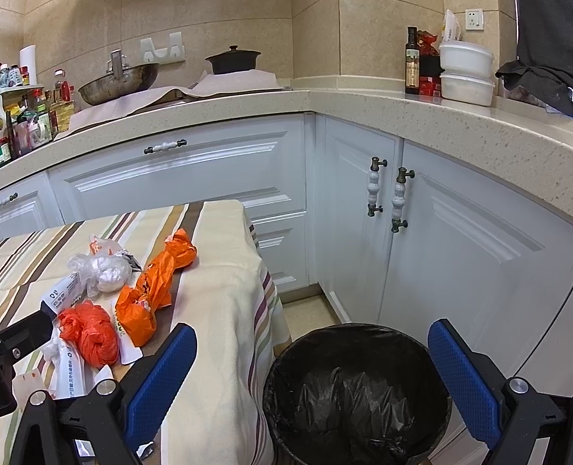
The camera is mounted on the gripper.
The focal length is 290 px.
how far away is the spot at pixel (x=477, y=225) from the camera in this shot
Answer: 31.6 cm
Measure the straight-line distance from the round bin at (x=355, y=404) to the spot at pixel (x=273, y=36).
Answer: 138.2 cm
is the camera less than 80 cm away from the round bin at (x=355, y=404)
Answer: Yes
The spot at pixel (x=286, y=453) — depth?
Answer: 27.3 cm
